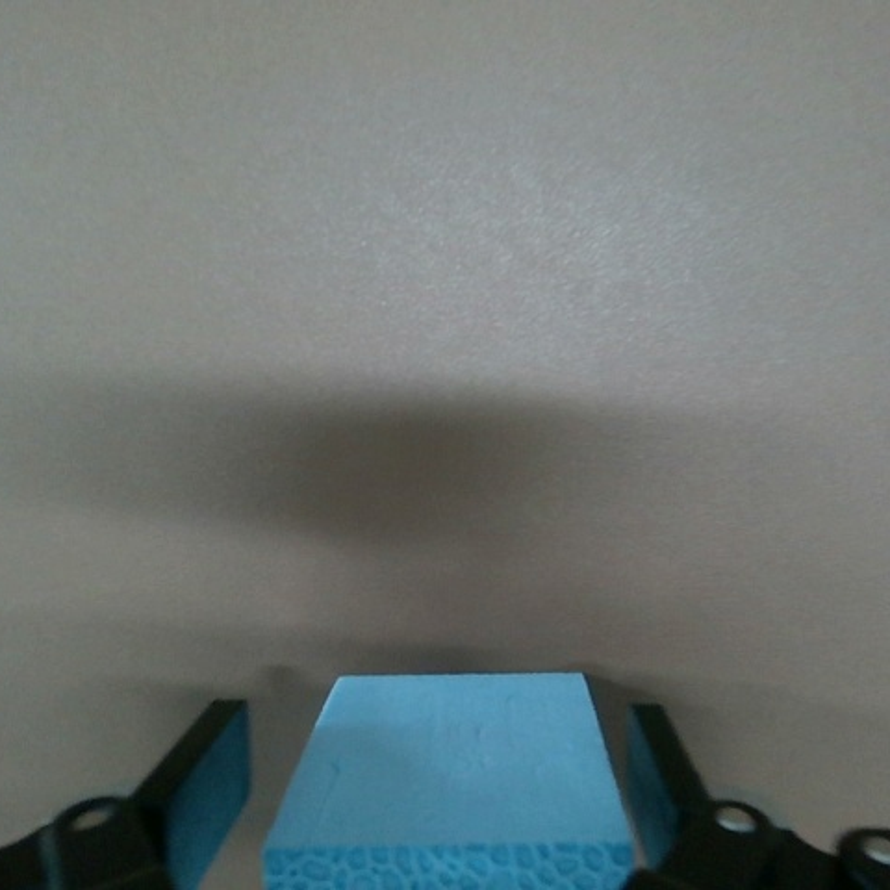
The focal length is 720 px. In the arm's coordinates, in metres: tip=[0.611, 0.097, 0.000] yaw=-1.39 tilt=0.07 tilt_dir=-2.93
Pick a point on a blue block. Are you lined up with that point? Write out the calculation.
Blue block: pixel (451, 775)
Where the gripper would land: (439, 724)
Gap right in the image ~ 0.004 m
Gap up in the image ~ 0.007 m (measured in the arm's xy plane; from this camera angle, the point appears below the landing spot)
Image right, in the arm's axes = (cos(yaw), sin(yaw)) = (cos(-1.39), sin(-1.39)) = (0.180, -0.984)
Image up, in the arm's axes = (-sin(yaw), cos(yaw)) = (0.984, 0.180)
Move = gap right * image right + gap up * image up = 0.004 * (0.180, -0.984) + 0.007 * (0.984, 0.180) = (0.008, -0.003) m
Target = tip + move = (0.611, 0.097) + (0.008, -0.003) = (0.619, 0.094) m
Length of the move = sqrt(0.008**2 + (-0.003)**2) = 0.009 m
Lined up (within 0.02 m)? 0.009 < 0.02, so yes
